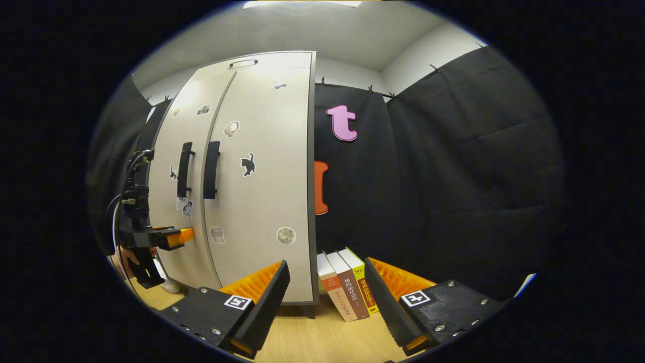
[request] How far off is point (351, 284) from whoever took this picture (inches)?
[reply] approximately 13.4 inches
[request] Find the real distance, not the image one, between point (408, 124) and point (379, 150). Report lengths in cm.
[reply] approximately 32.0 centimeters
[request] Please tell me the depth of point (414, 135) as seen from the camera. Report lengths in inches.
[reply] approximately 34.2 inches
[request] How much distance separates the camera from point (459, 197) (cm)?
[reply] approximately 58.9 centimeters
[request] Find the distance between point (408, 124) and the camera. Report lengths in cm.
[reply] approximately 91.9 centimeters
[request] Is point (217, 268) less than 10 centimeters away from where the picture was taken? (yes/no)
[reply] no
